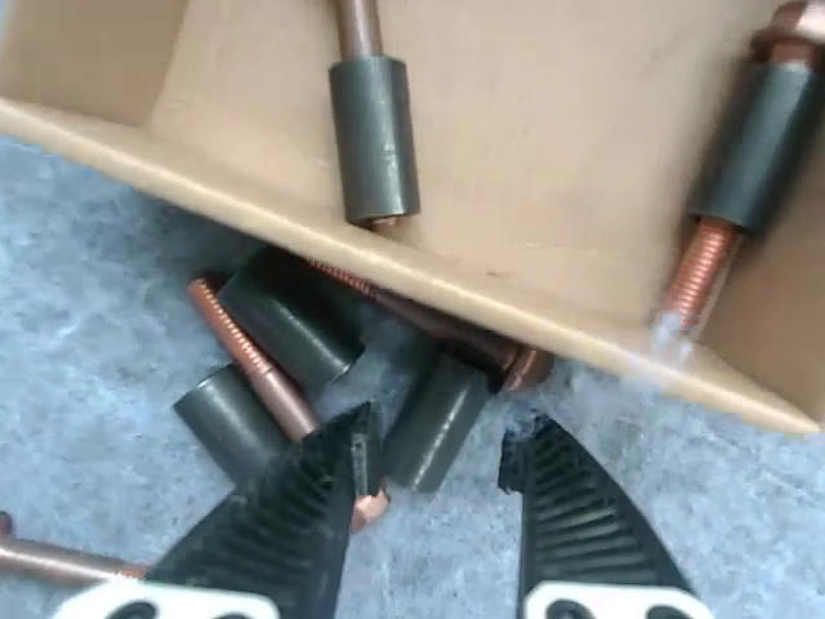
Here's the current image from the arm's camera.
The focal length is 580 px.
- How far does the camera sit from the loose sleeve @ [451, 387] in cm? Return JSON.
- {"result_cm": 14.1}
- Quick question, how long is the loose sleeve @ [451, 387] in cm? Return JSON.
- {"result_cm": 3.4}
- Could a parallel gripper set to 3.6 centimeters close around the loose sleeve @ [451, 387]? Return JSON.
- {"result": true}
